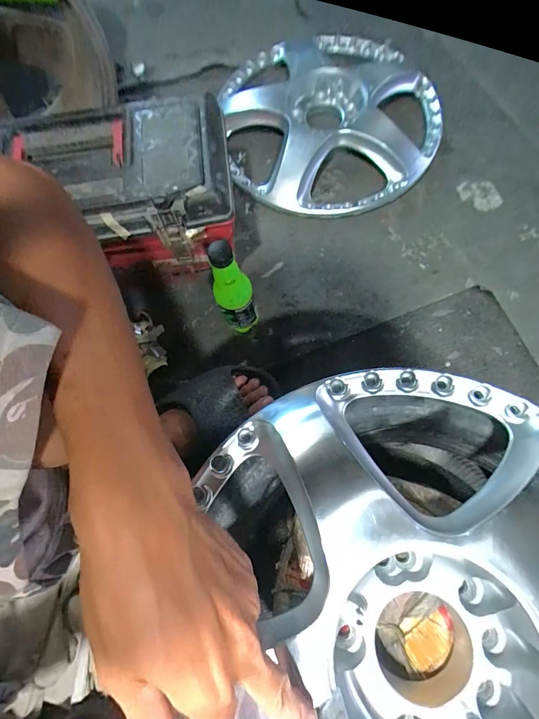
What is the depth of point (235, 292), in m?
0.513
